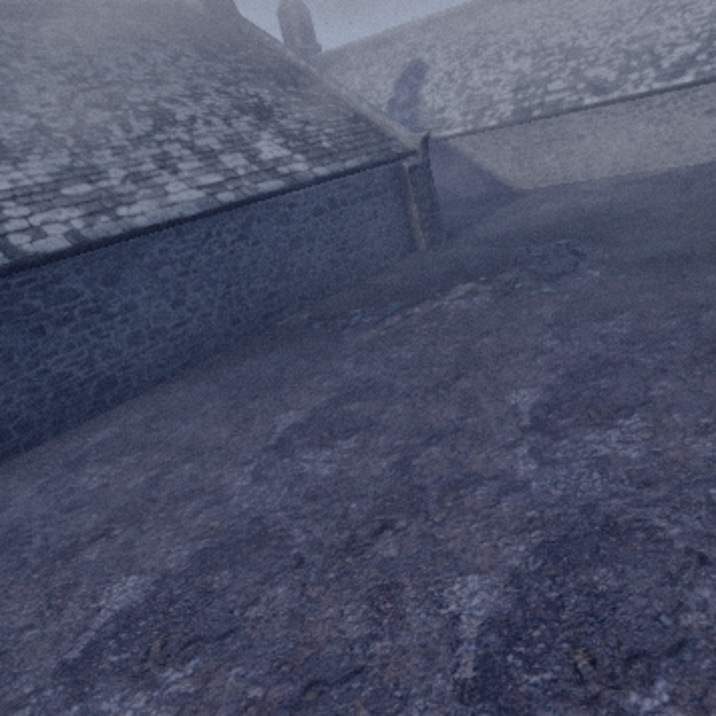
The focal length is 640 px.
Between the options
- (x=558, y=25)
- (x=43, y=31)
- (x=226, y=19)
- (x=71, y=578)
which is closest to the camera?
(x=71, y=578)

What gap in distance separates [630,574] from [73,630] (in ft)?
15.4

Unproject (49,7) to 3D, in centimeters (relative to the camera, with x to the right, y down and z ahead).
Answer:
(-802, -921, 1639)

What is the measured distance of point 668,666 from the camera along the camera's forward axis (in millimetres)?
4092

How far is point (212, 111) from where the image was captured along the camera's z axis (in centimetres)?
1560

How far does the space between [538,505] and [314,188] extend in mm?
11369

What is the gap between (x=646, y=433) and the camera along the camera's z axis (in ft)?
21.2

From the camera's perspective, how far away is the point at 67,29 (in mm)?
15867

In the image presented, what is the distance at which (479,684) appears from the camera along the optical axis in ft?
14.5

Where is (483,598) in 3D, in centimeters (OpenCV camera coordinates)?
(97, 175, 508)

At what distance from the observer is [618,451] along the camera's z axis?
632cm

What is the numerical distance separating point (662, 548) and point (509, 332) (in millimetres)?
5553

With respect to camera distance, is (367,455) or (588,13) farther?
(588,13)

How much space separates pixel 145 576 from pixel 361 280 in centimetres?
1107

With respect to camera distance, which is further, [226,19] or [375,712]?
[226,19]

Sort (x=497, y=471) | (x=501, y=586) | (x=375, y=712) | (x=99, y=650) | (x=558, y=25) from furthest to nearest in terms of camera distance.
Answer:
(x=558, y=25) > (x=497, y=471) > (x=99, y=650) > (x=501, y=586) > (x=375, y=712)

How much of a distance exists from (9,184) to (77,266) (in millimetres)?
1983

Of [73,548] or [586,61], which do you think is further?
[586,61]

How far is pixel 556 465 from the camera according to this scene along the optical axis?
6.41 meters

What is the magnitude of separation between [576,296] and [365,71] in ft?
87.0

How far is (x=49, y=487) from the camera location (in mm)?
9358

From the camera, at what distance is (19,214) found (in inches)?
437

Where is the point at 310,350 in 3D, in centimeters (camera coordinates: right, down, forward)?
(-81, -21, 1209)
